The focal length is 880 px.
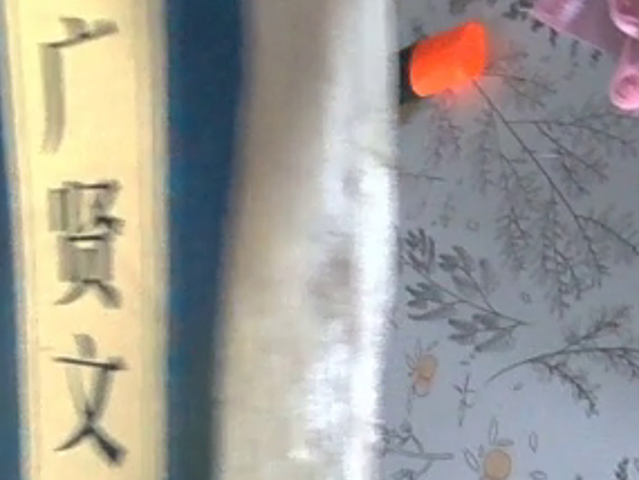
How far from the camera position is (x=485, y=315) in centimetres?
34.7

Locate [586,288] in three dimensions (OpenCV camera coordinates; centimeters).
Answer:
(9.3, 1.8, 31.3)

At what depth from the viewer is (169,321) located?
0.314ft

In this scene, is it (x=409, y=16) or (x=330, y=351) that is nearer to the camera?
(x=330, y=351)

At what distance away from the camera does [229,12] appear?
0.089 meters

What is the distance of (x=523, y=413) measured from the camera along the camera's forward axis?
1.040 ft

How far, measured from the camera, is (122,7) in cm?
9.7

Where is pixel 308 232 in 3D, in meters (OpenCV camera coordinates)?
(-0.001, -0.001, 0.085)

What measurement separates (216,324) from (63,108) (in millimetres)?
34

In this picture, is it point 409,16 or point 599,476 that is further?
point 409,16

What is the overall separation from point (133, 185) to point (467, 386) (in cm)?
26.4

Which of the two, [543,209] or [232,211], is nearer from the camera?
[232,211]

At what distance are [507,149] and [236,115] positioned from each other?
11.48 inches

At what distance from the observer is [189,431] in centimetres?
9.4

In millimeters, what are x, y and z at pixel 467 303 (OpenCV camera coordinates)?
(59, 26, 357)

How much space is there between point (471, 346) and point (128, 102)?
0.884 ft

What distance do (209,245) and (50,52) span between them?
3.4 centimetres

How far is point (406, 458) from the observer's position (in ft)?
1.170

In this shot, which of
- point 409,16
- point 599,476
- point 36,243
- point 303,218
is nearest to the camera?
point 303,218

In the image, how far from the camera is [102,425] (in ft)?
0.339

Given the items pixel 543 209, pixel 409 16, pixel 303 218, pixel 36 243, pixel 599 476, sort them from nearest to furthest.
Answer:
pixel 303 218 → pixel 36 243 → pixel 599 476 → pixel 543 209 → pixel 409 16

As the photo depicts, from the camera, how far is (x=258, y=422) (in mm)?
86
